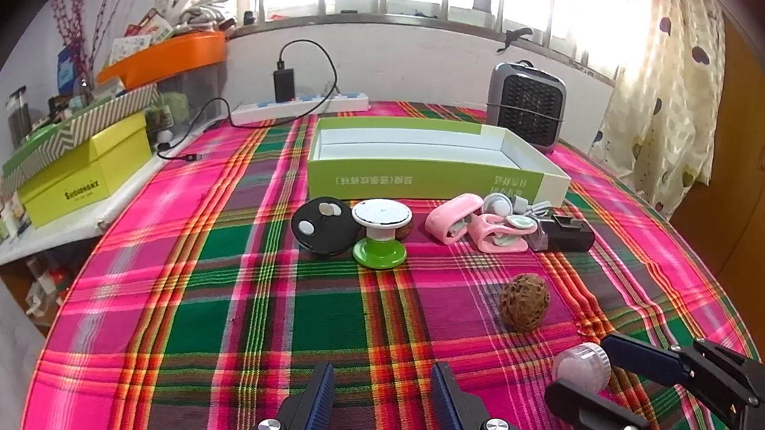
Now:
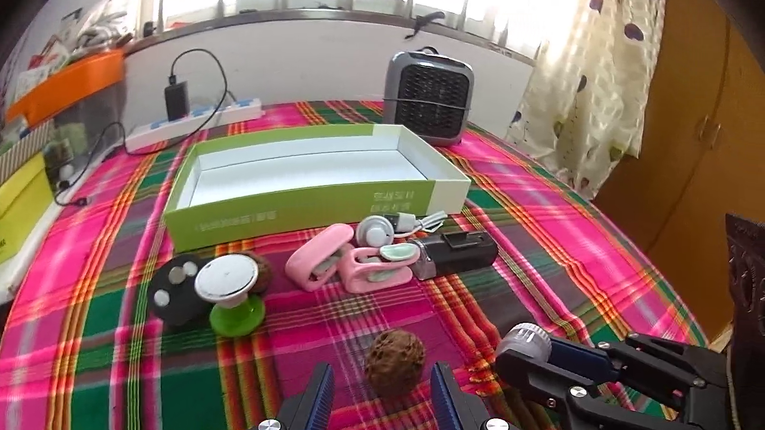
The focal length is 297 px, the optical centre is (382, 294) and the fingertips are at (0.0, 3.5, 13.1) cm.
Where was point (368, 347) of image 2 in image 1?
[498, 291]
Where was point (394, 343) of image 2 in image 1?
[530, 280]
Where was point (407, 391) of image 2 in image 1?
[534, 326]
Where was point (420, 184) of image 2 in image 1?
[532, 175]
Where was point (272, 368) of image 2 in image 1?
[414, 298]
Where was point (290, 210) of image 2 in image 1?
[422, 180]
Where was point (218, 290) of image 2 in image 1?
[378, 220]
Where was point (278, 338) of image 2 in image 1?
[420, 276]
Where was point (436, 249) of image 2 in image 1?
[549, 226]
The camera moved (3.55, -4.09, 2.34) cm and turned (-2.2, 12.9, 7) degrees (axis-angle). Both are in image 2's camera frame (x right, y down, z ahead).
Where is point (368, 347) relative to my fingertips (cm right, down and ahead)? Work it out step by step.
Same point in image 1: (498, 291)
Lens distortion: small
With the camera's turn undone = (498, 291) rotated by (2.2, -12.9, -7) degrees = (425, 271)
Shift in y = 271 - 347 = -76 px
Pixels from centre = 271 - 294 = -23 px
Depth = (focal length × move down - pixels from centre × move ahead) / shift = (297 × (-4.09) - (-23) × 2.34) / (-76) = (-1214.73 - (-53.82)) / (-76) = -1160.91 / (-76) = 15.3 cm
Right of the camera = (x - centre x) × depth / focal length = (368 - 382) × 15.3 / 297 = -0.7 cm
Down from the camera = (y - centre y) × depth / focal length = (347 - 294) × 15.3 / 297 = 2.7 cm
Offset = (right, down, depth) - fingertips = (-0.7, 2.7, 15.3) - (0.0, 3.5, 13.1) = (-0.7, -0.8, 2.2) cm
Would closing now pinch that exact spot? no
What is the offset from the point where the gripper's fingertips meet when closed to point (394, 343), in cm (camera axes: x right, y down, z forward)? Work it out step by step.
Same point in image 1: (530, 280)
Lens distortion: small
With the camera's turn undone = (530, 280) rotated by (2.2, -12.9, -7) degrees = (451, 257)
Shift in y = 257 - 343 = -86 px
Pixels from centre = 257 - 294 = -37 px
Depth = (focal length × move down - pixels from centre × move ahead) / shift = (297 × (-4.09) - (-37) × 2.34) / (-86) = (-1214.73 - (-86.58)) / (-86) = -1128.15 / (-86) = 13.1 cm
Right of the camera = (x - centre x) × depth / focal length = (394 - 382) × 13.1 / 297 = 0.5 cm
Down from the camera = (y - centre y) × depth / focal length = (343 - 294) × 13.1 / 297 = 2.2 cm
Offset = (right, down, depth) - fingertips = (0.5, 2.2, 13.1) - (0.0, 3.5, 13.1) = (0.5, -1.3, 0.0) cm
Would closing now pinch that exact spot? maybe
